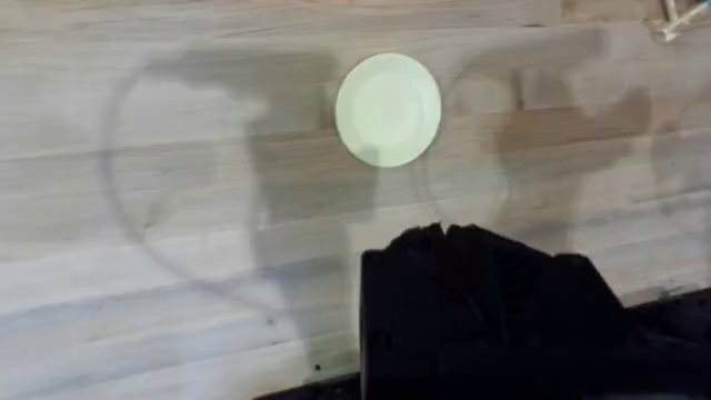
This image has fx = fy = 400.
- Is the width of the plate above 20 cm? Reply YES or NO.
= NO
- Report the depth value at the plate. Answer in cm. Just the number.
= 42.2
